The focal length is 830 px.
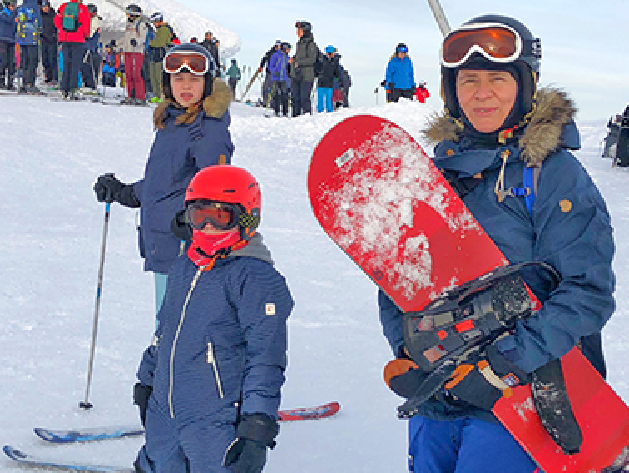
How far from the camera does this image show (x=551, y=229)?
210 centimetres

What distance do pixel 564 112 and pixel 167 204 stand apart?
2.45m

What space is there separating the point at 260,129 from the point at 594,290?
42.3 ft

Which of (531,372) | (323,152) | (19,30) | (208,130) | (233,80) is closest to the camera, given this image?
(531,372)

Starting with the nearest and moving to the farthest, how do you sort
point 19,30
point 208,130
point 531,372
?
point 531,372, point 208,130, point 19,30

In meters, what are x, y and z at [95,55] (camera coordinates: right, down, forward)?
(-4.98, -4.10, 18.91)

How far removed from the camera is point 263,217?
32.1ft

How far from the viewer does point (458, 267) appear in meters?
2.33

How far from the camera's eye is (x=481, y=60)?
2240 millimetres

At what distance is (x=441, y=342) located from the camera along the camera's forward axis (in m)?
2.14

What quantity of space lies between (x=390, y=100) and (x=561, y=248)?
52.0 ft

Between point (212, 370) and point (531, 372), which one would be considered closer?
point (531, 372)

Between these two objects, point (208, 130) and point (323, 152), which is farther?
point (208, 130)

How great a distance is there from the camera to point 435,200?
2.40 m

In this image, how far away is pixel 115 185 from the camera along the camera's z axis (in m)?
4.32

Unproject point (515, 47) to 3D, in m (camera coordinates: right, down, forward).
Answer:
(0.53, -0.50, 2.22)

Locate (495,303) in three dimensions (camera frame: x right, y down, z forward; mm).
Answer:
(454, 170, 2075)

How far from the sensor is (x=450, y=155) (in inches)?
91.1

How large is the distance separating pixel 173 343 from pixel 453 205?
1.02m

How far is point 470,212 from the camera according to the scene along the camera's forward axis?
2305 mm

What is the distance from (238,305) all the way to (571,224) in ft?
3.54

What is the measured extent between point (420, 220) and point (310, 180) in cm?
40

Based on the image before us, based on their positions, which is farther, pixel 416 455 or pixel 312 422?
pixel 312 422
